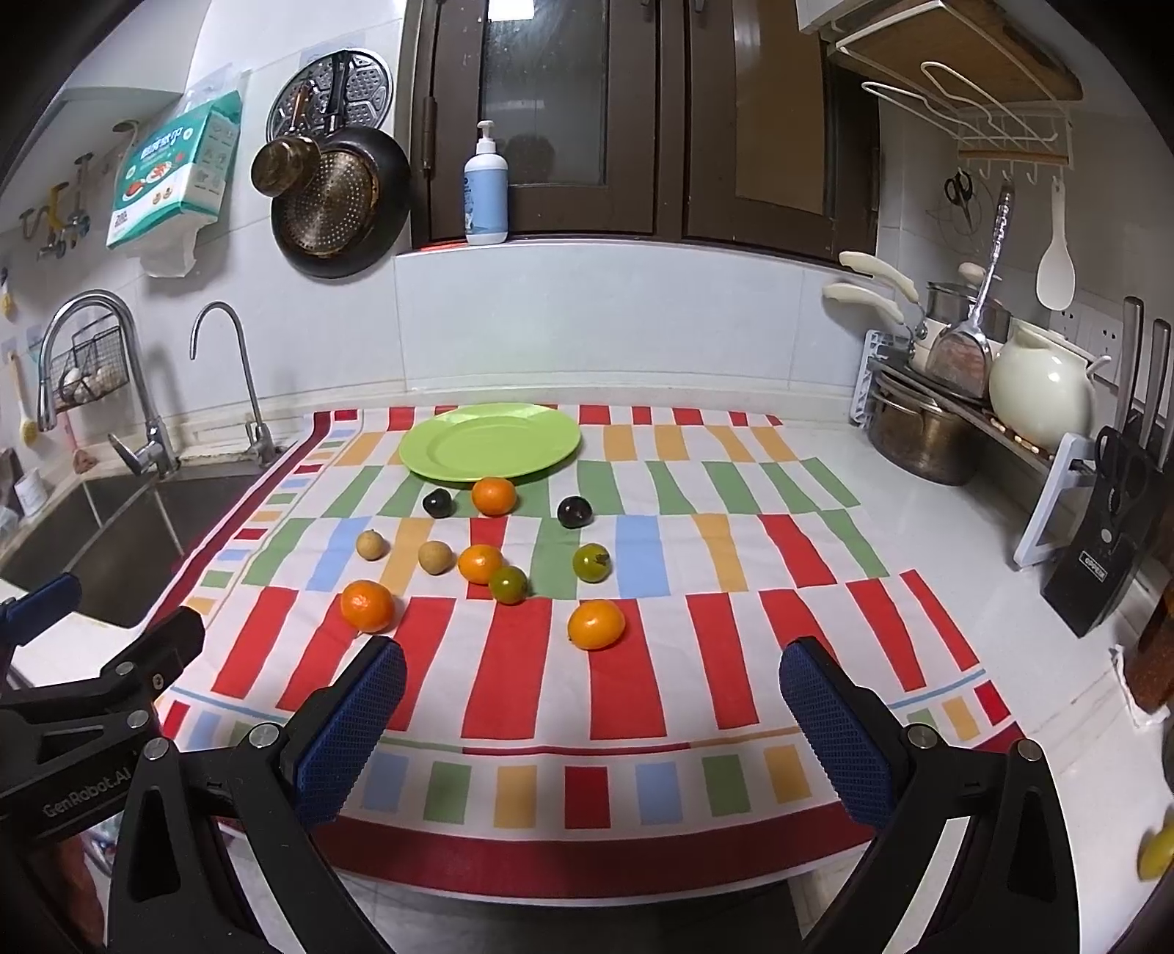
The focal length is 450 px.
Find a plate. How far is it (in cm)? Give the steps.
Location: (475, 442)
Edges: (399, 451), (579, 432)
Apparent size = √((579 − 399)² + (451 − 432)²) = 181 px
Physical size ≈ 21.9 cm
Distance = focal length × physical size ÷ apparent size = 450 × 21.9 ÷ 181 = 54.4 cm
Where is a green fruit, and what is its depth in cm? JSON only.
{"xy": [593, 561], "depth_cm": 33.6}
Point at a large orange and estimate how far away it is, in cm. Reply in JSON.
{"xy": [368, 604], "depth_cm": 27.7}
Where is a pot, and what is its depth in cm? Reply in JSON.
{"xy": [919, 435], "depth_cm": 50.2}
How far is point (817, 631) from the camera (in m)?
0.297
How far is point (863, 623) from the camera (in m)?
0.300
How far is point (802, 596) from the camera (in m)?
0.329
